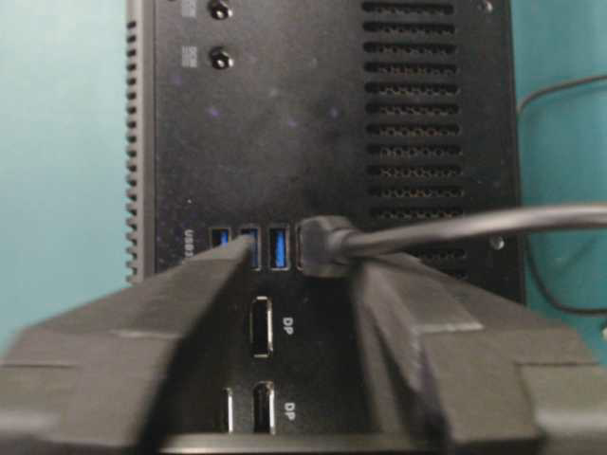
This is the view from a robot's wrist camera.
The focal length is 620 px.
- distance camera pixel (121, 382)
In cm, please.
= 7.9
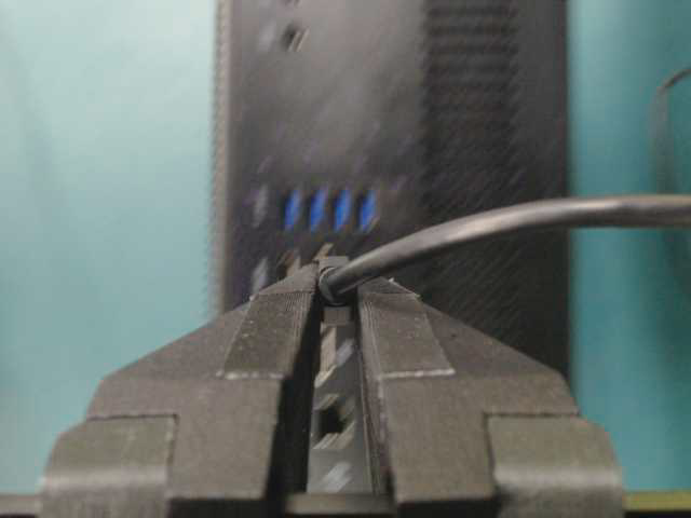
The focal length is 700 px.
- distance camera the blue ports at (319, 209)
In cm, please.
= 23.1
